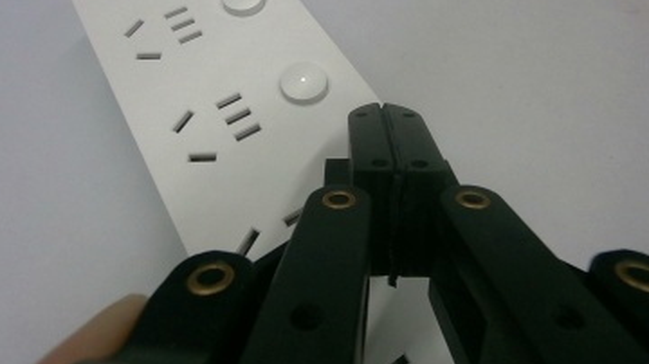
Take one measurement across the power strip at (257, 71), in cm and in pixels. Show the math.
True span: about 6.6 cm
Opposite edges: (133, 129), (329, 39)
Span in pixels = sqrt((329 - 133)^2 + (129 - 39)^2) = 216 px
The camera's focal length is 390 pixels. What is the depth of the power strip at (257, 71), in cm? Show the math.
Depth = focal length * true span / span in pixels = 390 * 6.6 / 216 = 11.9 cm
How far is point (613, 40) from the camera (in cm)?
17.0
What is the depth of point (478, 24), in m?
0.173
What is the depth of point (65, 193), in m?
0.134
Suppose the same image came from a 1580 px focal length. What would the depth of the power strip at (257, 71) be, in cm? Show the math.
Depth = focal length * true span / span in pixels = 1580 * 6.6 / 216 = 48.3 cm
